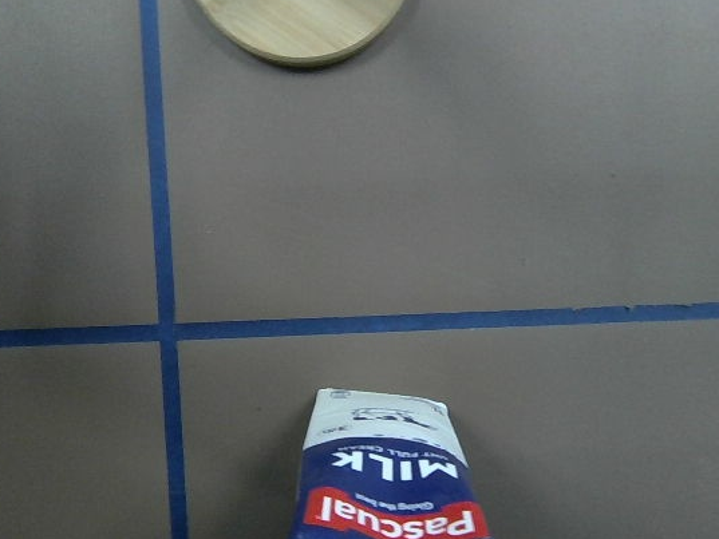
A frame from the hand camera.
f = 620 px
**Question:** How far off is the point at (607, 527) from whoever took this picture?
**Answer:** 35.8 centimeters

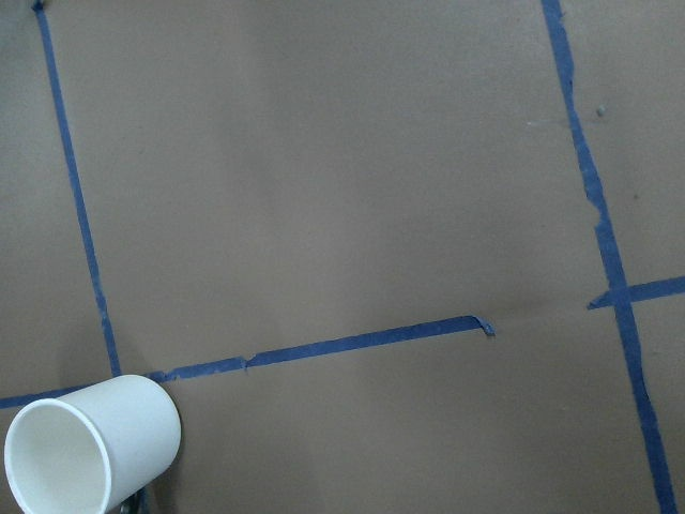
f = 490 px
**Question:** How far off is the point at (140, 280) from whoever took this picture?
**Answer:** 41.4 centimeters

